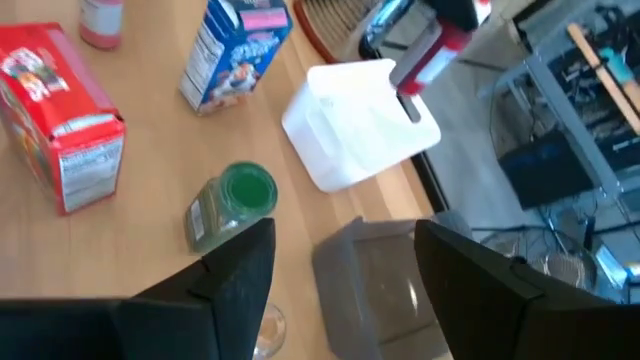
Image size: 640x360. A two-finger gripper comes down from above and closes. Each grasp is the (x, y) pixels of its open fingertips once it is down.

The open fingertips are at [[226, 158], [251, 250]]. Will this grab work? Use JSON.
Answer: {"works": true}

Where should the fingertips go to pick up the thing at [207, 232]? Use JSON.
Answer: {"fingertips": [[209, 159], [256, 249]]}

